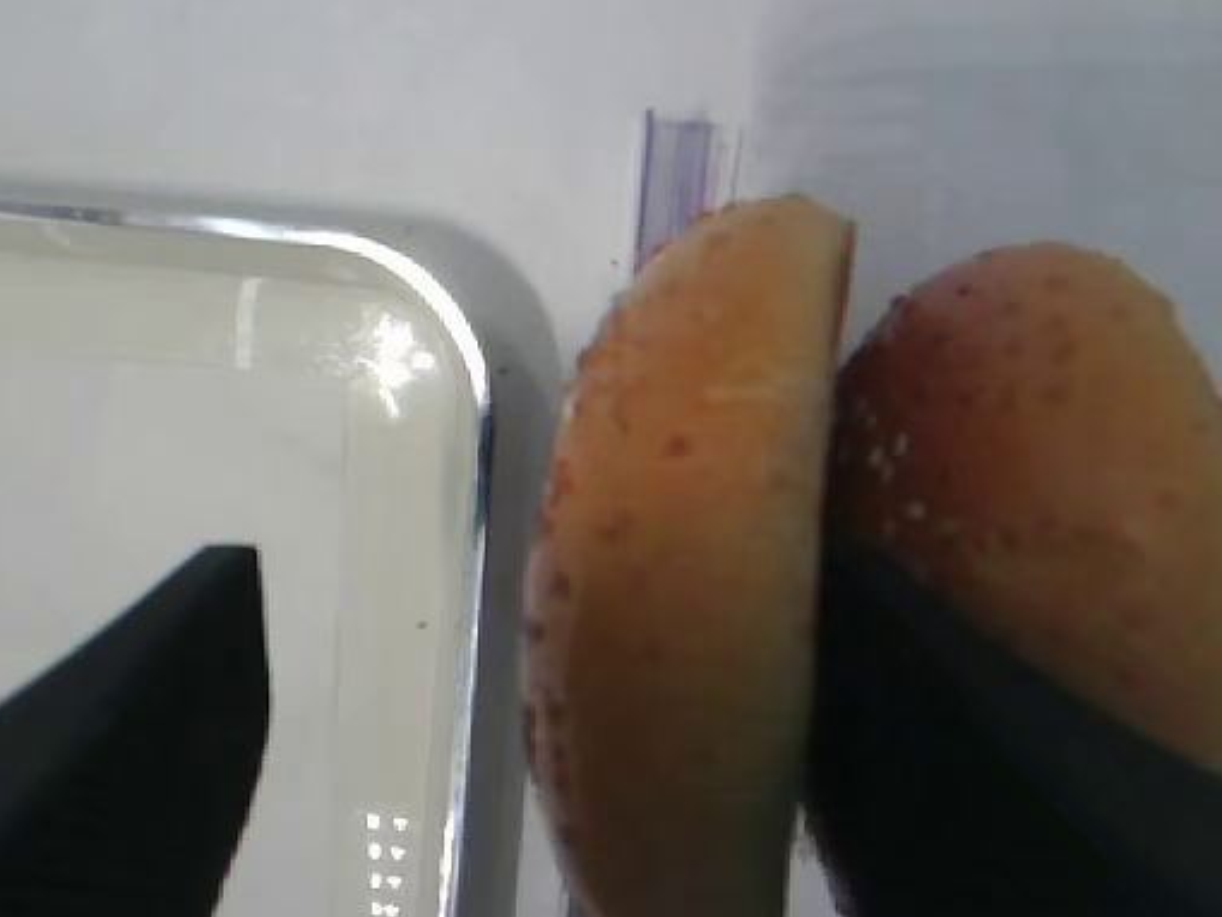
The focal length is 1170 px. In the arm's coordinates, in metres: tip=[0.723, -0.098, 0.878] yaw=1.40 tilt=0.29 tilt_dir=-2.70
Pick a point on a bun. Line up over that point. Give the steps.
Bun: at (671, 584)
Spot straight below the gripper: (533, 620)
Error right in the picture ≈ 0.015 m
Error up in the picture ≈ 0.012 m
Picture right, in the arm's axes = (cos(yaw), sin(yaw)) = (cos(1.40), sin(1.40)) = (0.170, 0.985)
Picture up, in the arm's axes = (-sin(yaw), cos(yaw)) = (-0.985, 0.170)
Move = error right × picture right + error up × picture up = 0.015 × (0.170, 0.985) + 0.012 × (-0.985, 0.170) = (-0.009, 0.017) m
Goal = tip + move = (0.723, -0.098) + (-0.009, 0.017) = (0.714, -0.081) m
Distance to move = √((-0.009)² + 0.017²) = 0.019 m
Lined up before the move (within 0.02 m)? 0.019 < 0.02, so yes
